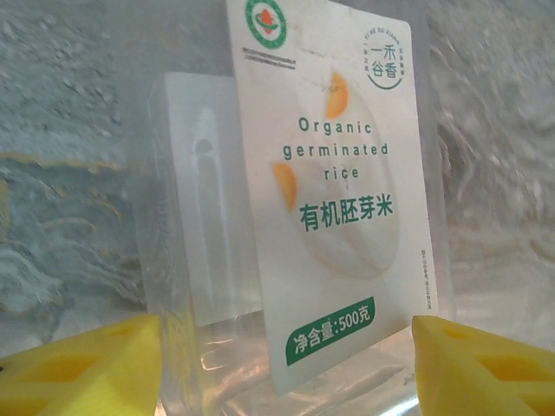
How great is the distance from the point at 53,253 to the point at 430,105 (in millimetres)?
169

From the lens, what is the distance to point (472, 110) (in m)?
0.165

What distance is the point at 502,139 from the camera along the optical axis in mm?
169

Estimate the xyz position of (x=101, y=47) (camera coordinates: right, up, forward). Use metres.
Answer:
(-0.066, 0.059, 0.124)

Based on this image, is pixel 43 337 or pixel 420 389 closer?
pixel 420 389

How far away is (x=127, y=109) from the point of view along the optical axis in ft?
0.414

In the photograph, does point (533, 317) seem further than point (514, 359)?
Yes

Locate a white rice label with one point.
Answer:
(329, 217)

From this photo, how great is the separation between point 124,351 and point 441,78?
0.552 ft

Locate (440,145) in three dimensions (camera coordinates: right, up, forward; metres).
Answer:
(0.075, 0.030, 0.160)

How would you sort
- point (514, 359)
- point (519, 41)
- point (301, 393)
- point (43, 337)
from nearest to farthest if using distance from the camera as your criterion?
point (514, 359) → point (43, 337) → point (301, 393) → point (519, 41)

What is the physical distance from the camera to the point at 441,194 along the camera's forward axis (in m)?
0.161

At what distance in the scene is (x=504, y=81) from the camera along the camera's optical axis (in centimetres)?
16.9

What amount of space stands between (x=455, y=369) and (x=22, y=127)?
14.9 centimetres

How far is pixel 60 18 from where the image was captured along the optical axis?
4.74 inches

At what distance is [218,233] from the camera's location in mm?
134

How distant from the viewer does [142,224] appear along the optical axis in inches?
5.03

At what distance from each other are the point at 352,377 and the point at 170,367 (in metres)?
0.077
